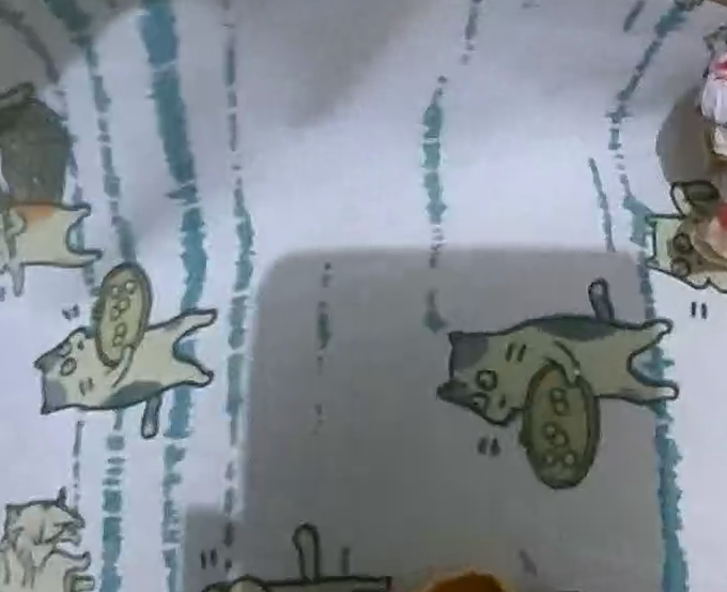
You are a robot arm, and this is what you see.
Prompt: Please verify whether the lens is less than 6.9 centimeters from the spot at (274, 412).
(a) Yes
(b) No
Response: (b) No

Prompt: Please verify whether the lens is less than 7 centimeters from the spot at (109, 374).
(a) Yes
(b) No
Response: (b) No

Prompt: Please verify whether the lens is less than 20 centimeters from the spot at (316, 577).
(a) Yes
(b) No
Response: (a) Yes

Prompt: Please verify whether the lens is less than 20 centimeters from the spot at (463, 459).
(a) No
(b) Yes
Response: (b) Yes

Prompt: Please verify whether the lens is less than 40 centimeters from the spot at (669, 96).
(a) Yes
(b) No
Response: (a) Yes

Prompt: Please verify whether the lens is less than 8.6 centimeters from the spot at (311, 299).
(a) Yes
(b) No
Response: (b) No

